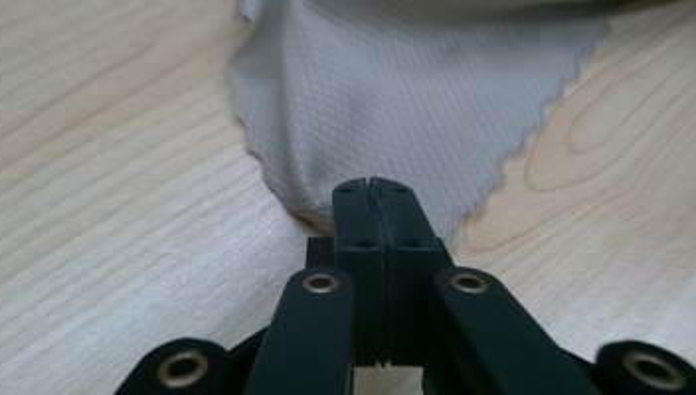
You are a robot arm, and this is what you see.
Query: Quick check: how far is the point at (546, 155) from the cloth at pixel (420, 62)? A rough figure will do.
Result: roughly 51 mm
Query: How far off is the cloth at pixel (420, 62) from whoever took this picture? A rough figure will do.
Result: roughly 148 mm
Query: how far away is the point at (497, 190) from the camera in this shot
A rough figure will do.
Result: roughly 132 mm
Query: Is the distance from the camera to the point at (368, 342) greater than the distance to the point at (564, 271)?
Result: no
